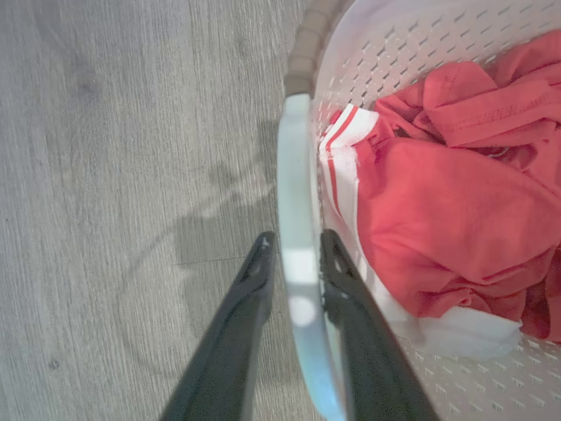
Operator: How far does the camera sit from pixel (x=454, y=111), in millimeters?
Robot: Approximately 164 mm.
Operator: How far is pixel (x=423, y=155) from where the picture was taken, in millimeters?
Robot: About 177 mm.
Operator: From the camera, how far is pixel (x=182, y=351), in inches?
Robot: Roughly 10.3 in.
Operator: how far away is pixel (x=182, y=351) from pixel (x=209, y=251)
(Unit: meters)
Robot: 0.093 m or so.
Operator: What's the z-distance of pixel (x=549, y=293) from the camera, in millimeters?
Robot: About 183 mm from the camera.
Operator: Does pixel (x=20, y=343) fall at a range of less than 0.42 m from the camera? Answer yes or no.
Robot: yes
